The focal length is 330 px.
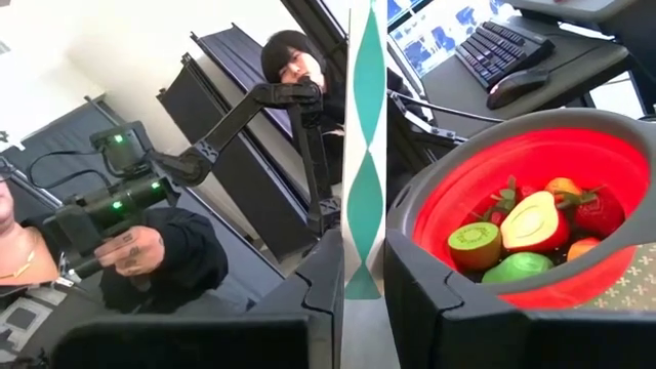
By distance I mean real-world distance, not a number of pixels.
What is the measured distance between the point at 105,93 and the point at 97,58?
0.306 m

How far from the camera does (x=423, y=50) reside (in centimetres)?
312.0

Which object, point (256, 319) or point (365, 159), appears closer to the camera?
point (256, 319)

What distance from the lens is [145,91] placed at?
9.187 feet

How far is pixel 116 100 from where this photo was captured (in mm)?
2931

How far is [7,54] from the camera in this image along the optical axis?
8.382 feet

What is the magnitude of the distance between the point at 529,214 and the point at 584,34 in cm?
61.1

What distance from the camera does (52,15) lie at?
8.648 ft

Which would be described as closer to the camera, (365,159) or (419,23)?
(365,159)

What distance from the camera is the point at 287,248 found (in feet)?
10.340

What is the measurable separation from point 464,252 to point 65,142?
2.339m

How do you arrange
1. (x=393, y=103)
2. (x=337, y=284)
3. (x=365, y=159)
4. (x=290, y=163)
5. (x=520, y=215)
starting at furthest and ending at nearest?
(x=290, y=163) → (x=393, y=103) → (x=520, y=215) → (x=365, y=159) → (x=337, y=284)

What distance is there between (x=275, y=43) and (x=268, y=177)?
172.2 cm

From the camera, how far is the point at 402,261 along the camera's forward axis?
0.262ft

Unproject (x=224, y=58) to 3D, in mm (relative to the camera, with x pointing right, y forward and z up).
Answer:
(-822, 2484, 942)

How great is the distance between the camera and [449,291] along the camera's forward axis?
65 mm

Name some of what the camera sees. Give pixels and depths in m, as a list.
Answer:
- thin green-and-white patterned card (364,154): 0.093 m

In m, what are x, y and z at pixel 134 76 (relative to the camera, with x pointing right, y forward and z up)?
(-1.667, 2.746, 0.901)
